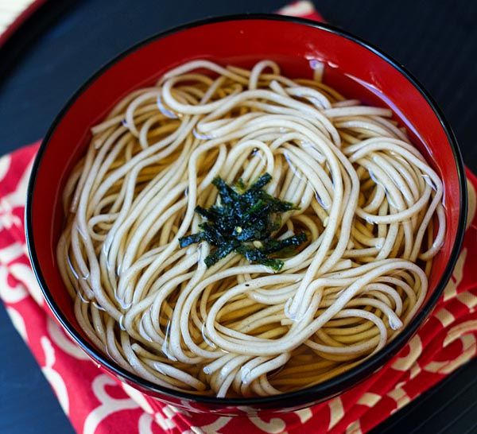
**What distance separates the red bowl at (242, 50) from the camera, in cm? Digits only.**
36.2

**What distance separates the green seaweed garnish from the camera, in cm? Digits only.**
32.0

**What distance separates the point at (201, 70) from the camera, in cm? Digits only.**
36.6

**What distance separates the black rim of bowl at (305, 392) from the camera, in cm? Digits only.**
27.4

**What distance separates the point at (32, 191) from the camera, in cm? Digits only.**
31.9

**What distance separates the point at (138, 127) from the camera, in cm? Digits only.**
36.1

**What's the length of the vector from the green seaweed garnish at (246, 224) to the black rim of bowl at (305, 392), in cm? Digits only.**
7.1

**What distance separates the point at (432, 229) from the camera, in cm? Digits only.**
32.7

